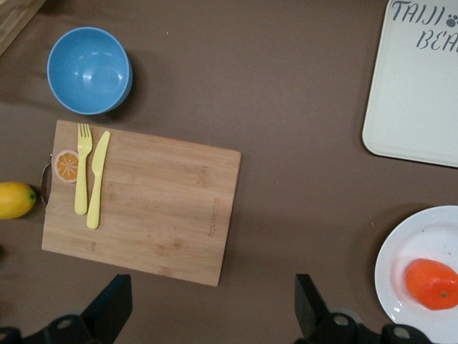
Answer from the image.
**Question:** Sideways adjustment for the orange at (x=431, y=281) (cm)? Format: JSON Positive means right.
**Answer:** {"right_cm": 31.1}

**Question:** Exercise: find the lateral displacement from the fingertips to the cutting board at (x=169, y=189). Give it in cm. Format: JSON Positive means right.
**Answer:** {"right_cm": -9.7}

**Question:** How far ahead along the tool axis is the plate at (x=426, y=234) from the TCP (cm)? Format: JSON
**Answer:** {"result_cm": 28.9}

**Question:** Does the plate at (x=426, y=234) appear on the left or right relative to the tool tip? Format: JSON
**Answer:** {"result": "right"}

**Question:** What distance along the pointing axis separates the jaws from the cutting board at (x=169, y=189) (cm)? Format: JSON
**Answer:** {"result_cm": 31.4}

**Question:** After going 10 cm forward, am I still short of the orange at (x=431, y=281)? Format: JSON
**Answer:** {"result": true}

